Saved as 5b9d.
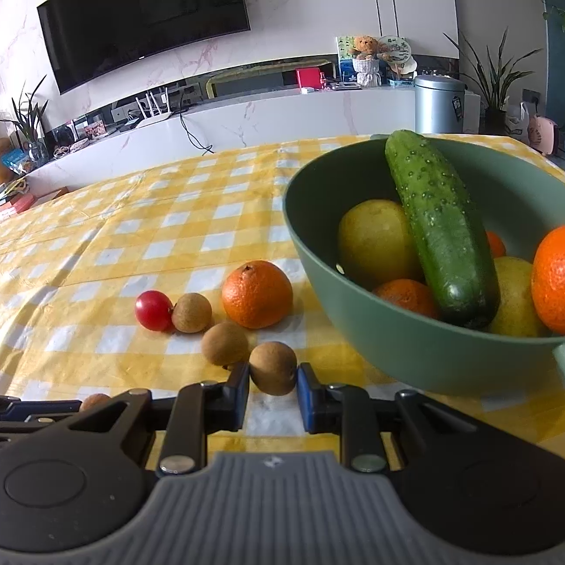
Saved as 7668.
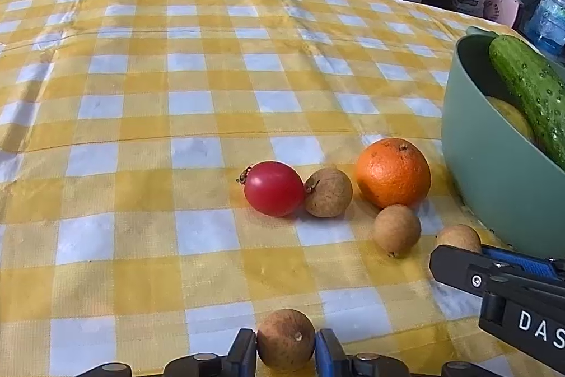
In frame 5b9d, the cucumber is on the right.
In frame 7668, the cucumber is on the right.
